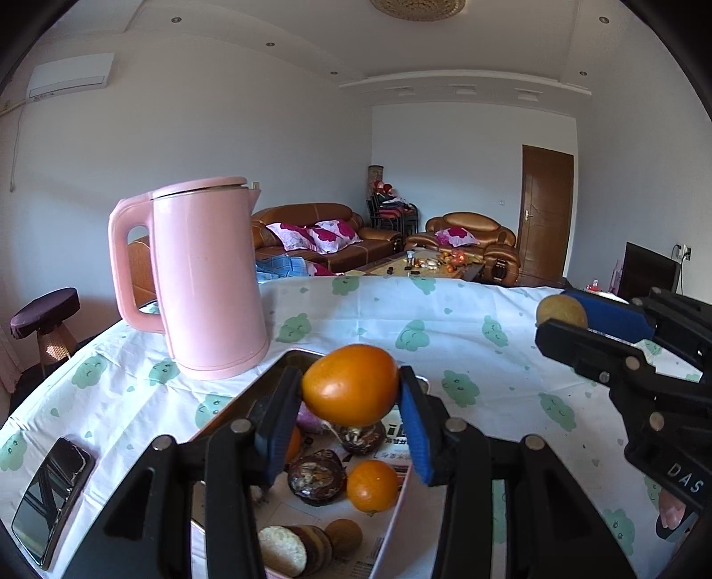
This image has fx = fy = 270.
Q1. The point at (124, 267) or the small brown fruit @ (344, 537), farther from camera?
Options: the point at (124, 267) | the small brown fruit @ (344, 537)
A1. the point at (124, 267)

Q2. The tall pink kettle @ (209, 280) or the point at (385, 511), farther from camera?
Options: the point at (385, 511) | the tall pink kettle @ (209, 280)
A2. the tall pink kettle @ (209, 280)

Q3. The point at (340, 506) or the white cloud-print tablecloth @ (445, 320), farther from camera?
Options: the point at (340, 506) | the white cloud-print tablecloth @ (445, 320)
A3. the white cloud-print tablecloth @ (445, 320)

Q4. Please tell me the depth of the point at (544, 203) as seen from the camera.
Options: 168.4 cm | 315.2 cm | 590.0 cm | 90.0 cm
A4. 315.2 cm

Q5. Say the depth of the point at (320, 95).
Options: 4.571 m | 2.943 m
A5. 2.943 m

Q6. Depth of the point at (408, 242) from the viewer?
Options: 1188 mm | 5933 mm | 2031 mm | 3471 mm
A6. 3471 mm

